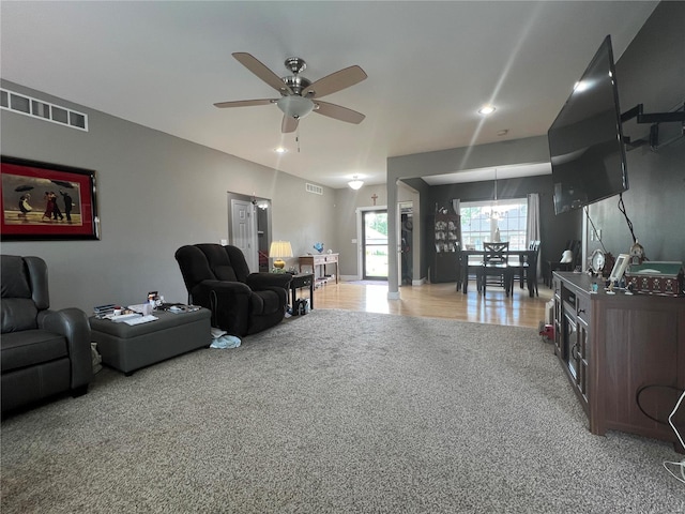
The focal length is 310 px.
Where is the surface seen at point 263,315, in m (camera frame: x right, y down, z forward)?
(-0.93, 0.69, 3.71)

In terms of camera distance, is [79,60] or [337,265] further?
[337,265]

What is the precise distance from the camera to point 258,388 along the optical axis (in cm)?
229

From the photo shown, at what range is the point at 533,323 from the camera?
3877mm

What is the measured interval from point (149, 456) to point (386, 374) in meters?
1.62

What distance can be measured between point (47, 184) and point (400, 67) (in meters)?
3.53

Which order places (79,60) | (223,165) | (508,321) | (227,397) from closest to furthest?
(227,397)
(79,60)
(508,321)
(223,165)

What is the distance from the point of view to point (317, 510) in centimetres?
123

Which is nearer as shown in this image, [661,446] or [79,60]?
[661,446]

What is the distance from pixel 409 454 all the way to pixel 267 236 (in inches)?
205

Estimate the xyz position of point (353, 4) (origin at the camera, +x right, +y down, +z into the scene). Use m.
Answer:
(0.07, -1.60, 1.99)

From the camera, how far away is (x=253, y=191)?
227 inches

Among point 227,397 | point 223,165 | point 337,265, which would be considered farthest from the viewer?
point 337,265

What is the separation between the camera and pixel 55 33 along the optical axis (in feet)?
7.26

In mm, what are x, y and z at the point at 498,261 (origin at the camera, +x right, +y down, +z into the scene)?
(3141, 97, 6312)

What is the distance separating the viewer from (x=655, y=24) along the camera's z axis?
81.2 inches

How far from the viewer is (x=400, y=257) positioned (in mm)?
7750

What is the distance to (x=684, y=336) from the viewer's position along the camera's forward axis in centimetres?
151

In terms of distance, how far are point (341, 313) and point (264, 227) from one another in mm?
2562

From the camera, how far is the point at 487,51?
98.3 inches

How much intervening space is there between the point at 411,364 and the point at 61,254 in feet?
11.8

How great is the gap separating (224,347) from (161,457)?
5.49 feet

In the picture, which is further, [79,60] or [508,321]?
[508,321]
